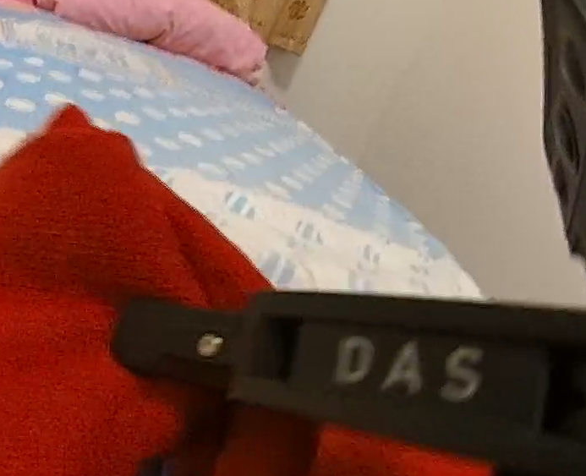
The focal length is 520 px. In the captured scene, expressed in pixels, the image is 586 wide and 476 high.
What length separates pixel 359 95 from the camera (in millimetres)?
2013

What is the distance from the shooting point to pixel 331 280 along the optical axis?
37.0 centimetres

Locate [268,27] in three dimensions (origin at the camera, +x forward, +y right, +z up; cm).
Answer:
(166.6, -5.7, 72.0)

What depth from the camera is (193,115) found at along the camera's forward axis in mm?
613

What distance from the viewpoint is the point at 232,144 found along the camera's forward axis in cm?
57.7

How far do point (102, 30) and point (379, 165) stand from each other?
1.33 meters

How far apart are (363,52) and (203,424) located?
2.00m

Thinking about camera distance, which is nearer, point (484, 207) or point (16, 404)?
point (16, 404)

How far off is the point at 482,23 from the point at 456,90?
0.987 feet

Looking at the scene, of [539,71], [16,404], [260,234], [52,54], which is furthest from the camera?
[539,71]

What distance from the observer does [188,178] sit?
402 mm

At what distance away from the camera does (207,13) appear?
3.727 ft

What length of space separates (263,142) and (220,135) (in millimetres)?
94

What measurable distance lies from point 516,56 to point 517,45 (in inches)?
1.77

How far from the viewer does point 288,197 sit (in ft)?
1.63

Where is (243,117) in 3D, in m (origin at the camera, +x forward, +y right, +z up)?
(0.770, -0.069, 0.184)

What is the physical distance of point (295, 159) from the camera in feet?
2.21

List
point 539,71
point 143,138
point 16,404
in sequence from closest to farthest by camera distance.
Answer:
point 16,404 → point 143,138 → point 539,71

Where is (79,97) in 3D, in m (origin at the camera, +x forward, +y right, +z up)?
(0.479, -0.205, 0.149)

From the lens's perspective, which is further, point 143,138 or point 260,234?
point 143,138

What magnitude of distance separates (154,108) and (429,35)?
173.8 centimetres

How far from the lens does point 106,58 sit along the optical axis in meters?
0.73

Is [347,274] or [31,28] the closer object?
[347,274]
